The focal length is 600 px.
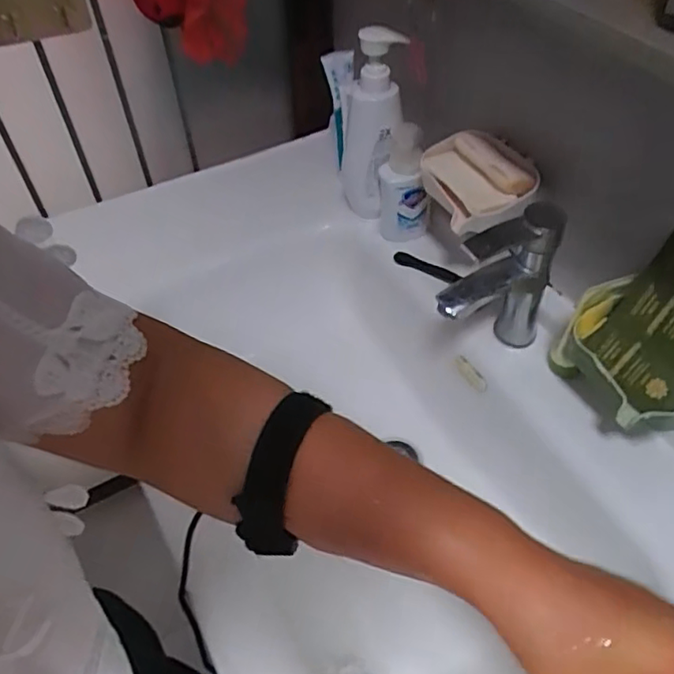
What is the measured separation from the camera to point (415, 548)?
293mm

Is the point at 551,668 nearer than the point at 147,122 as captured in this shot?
Yes

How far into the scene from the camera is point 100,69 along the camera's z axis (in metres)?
0.757

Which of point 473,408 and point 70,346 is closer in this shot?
point 70,346

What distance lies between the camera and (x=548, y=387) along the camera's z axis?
65.5 cm

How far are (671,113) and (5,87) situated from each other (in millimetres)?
758

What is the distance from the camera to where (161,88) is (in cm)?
80.1

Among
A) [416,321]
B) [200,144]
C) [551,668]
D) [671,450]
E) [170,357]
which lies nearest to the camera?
[551,668]

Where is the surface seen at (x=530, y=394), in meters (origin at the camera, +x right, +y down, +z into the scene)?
(0.218, 0.064, 0.664)

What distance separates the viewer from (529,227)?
1.814 feet

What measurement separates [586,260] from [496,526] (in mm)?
421

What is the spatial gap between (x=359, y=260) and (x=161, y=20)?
0.373 m

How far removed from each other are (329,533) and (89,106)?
0.691 meters

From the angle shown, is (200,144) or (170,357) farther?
(200,144)

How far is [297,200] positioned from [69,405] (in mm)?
614

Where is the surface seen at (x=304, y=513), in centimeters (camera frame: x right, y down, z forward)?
(-1.6, 9.0, 31.1)

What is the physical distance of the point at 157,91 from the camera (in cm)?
79.9

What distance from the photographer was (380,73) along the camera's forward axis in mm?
669

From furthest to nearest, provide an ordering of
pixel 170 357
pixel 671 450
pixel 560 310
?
1. pixel 560 310
2. pixel 671 450
3. pixel 170 357

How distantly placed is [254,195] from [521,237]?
0.451 m

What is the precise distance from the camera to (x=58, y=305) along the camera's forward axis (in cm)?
27.0

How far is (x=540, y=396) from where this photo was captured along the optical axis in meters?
0.657

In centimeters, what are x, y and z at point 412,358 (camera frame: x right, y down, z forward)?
(9.6, 2.7, 75.6)
